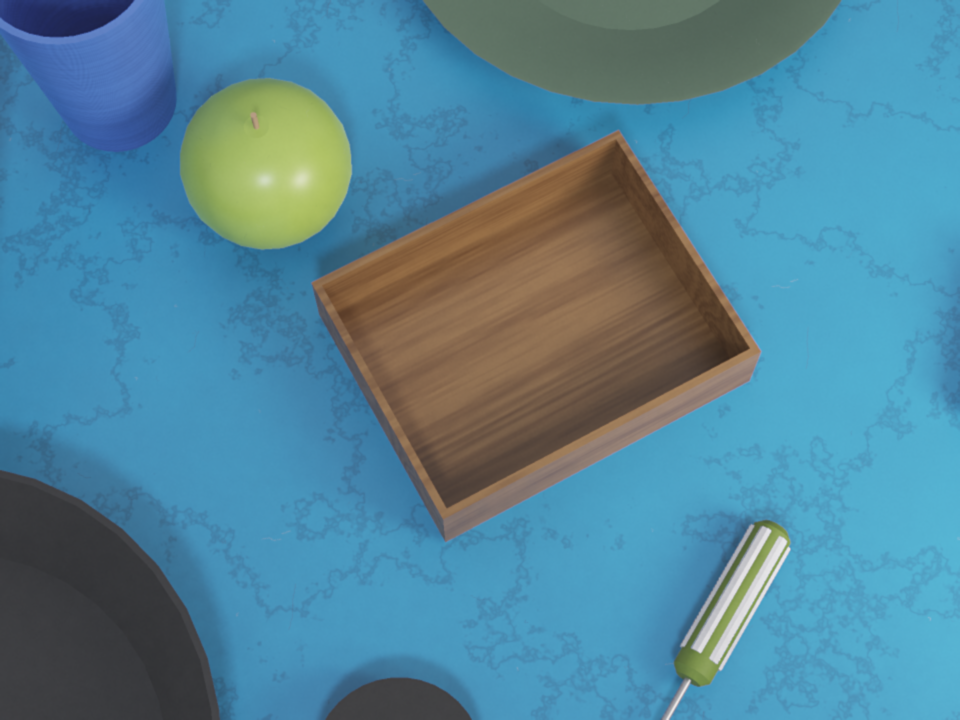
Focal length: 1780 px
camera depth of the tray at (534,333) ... 77 cm
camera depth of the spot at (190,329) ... 78 cm
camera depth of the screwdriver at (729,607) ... 71 cm
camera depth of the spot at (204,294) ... 78 cm
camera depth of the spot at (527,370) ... 77 cm
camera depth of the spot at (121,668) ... 72 cm
